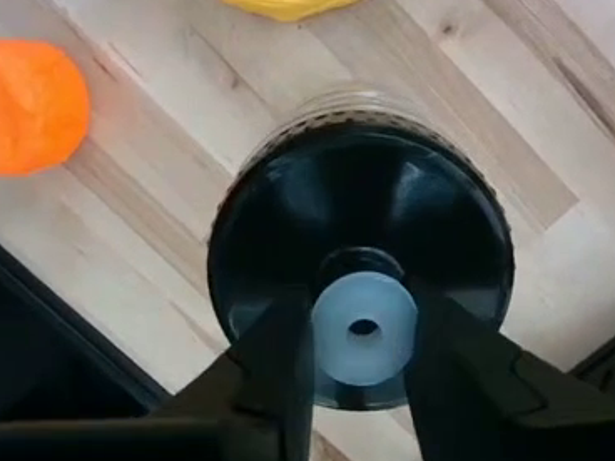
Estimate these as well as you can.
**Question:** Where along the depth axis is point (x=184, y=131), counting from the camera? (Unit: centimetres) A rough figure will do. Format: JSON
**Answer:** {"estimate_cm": 32}

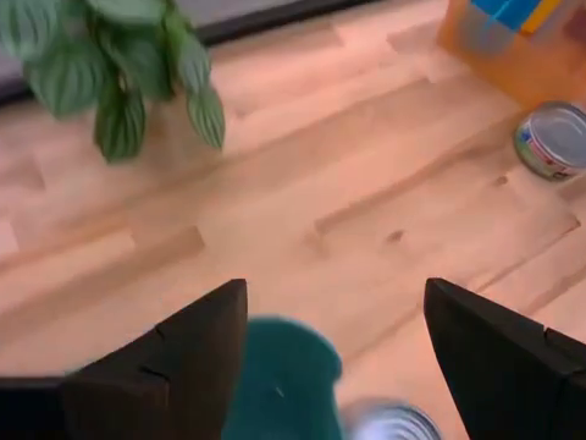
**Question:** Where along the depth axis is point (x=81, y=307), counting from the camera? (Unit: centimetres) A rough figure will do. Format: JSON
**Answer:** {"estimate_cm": 32}

